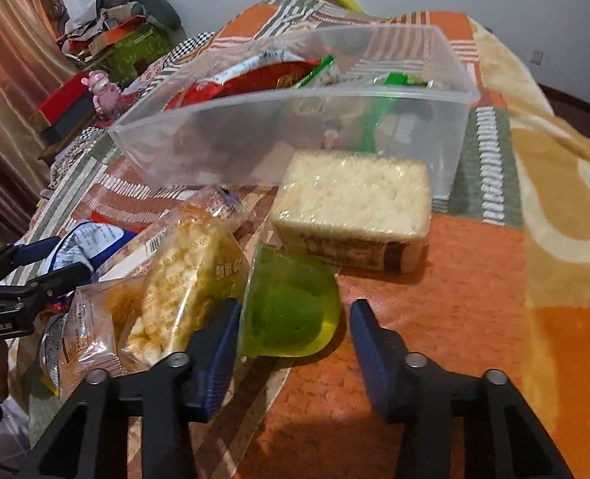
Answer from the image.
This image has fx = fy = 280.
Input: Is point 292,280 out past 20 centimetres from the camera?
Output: no
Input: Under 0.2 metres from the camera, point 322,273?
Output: yes
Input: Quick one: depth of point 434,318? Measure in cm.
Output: 11.4 centimetres or so.
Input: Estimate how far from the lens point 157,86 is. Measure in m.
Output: 0.214 metres, roughly.
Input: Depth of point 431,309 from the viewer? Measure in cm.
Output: It's 11.7 centimetres away.
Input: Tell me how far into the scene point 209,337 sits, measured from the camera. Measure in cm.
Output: 8.8 centimetres, roughly.
